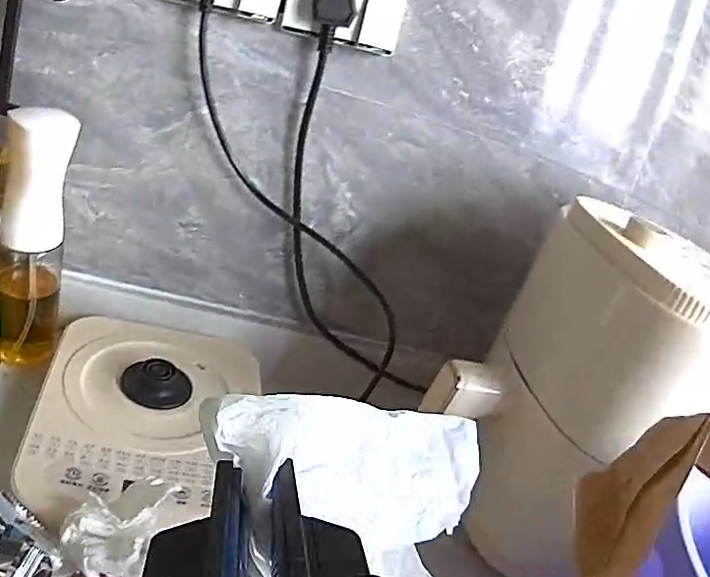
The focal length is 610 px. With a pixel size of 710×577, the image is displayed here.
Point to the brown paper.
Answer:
(643,503)

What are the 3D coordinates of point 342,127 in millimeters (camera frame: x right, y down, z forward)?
(-7, -126, 462)

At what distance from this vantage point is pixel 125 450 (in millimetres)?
369

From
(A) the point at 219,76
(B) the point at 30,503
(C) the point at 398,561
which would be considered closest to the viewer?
(C) the point at 398,561

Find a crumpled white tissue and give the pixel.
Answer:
(348, 474)

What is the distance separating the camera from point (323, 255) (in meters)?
0.511

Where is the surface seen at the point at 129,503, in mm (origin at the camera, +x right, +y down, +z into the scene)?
(-127, 124, 315)

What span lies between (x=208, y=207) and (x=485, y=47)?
25.8cm

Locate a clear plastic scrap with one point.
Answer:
[112, 533]

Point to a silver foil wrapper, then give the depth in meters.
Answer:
(4,572), 0.246 meters

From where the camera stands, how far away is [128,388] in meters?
0.417

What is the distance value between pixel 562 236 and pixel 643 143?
17.2cm

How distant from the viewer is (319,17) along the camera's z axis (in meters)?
0.399

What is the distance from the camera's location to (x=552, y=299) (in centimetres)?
40.5

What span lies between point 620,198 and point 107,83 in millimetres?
449

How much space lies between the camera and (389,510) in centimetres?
15.4

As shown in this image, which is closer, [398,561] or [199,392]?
[398,561]

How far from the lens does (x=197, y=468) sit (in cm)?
37.9

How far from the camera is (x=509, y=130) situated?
0.480 m

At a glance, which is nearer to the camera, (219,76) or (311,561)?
(311,561)

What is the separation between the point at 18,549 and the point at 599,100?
53.2 cm
